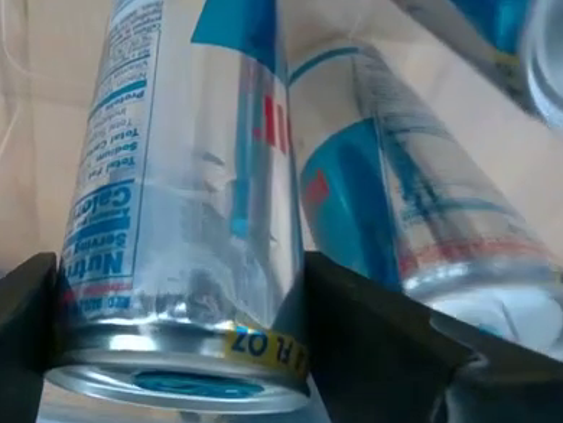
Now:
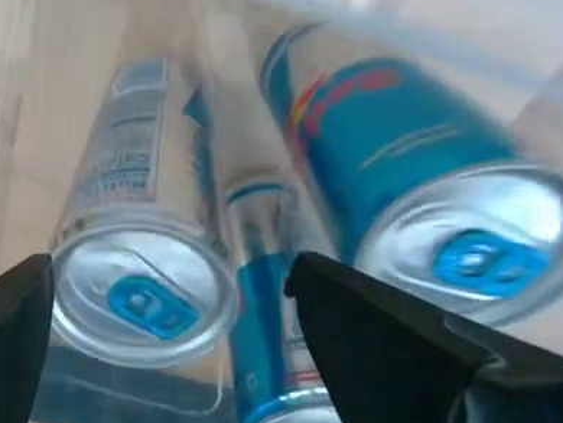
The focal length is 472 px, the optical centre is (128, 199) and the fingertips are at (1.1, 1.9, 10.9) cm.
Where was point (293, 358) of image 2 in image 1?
[406, 237]
